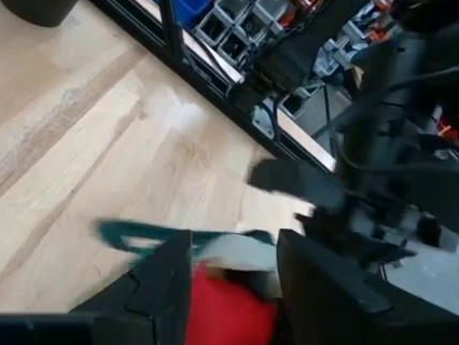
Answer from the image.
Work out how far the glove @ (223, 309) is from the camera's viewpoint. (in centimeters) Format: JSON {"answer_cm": 20.1}
